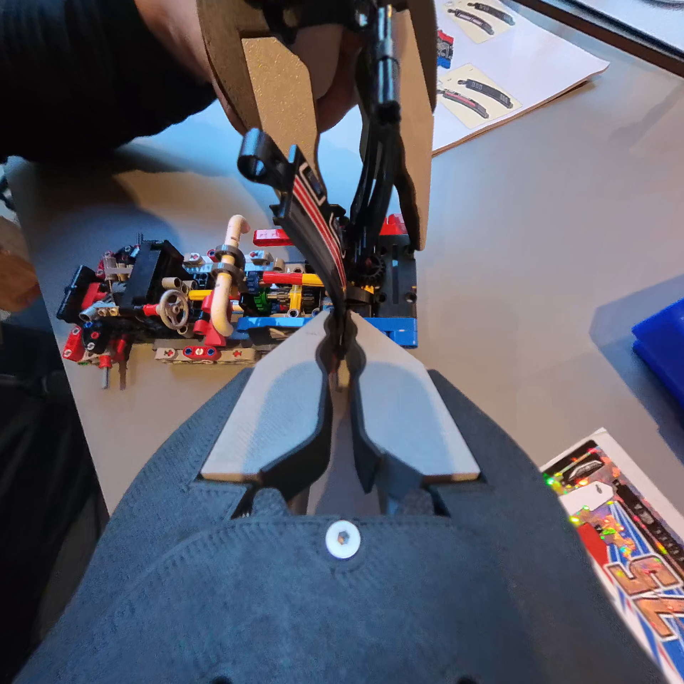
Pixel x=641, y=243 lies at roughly 8.2 inches from the camera.
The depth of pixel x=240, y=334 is 7.1 inches.
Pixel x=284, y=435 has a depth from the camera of 2.9 inches.
